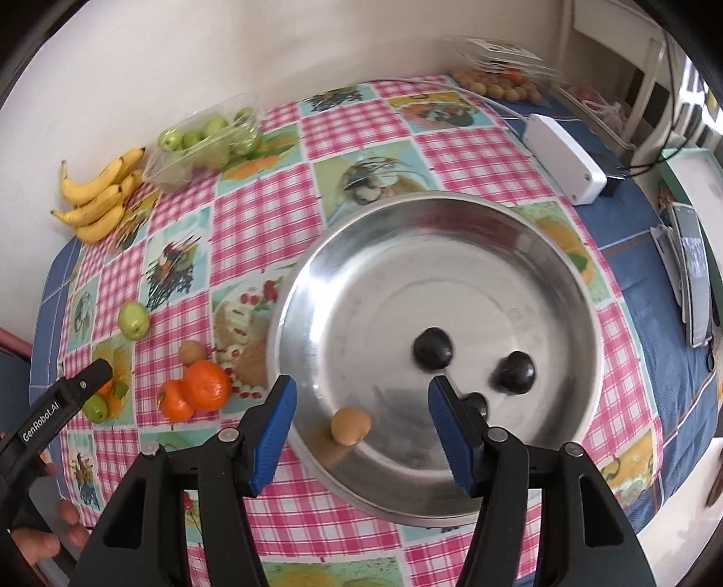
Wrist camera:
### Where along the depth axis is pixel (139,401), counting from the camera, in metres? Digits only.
0.212

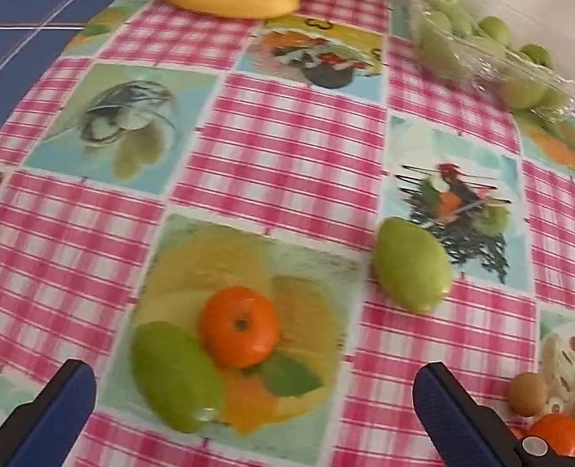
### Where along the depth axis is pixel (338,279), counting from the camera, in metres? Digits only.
0.210

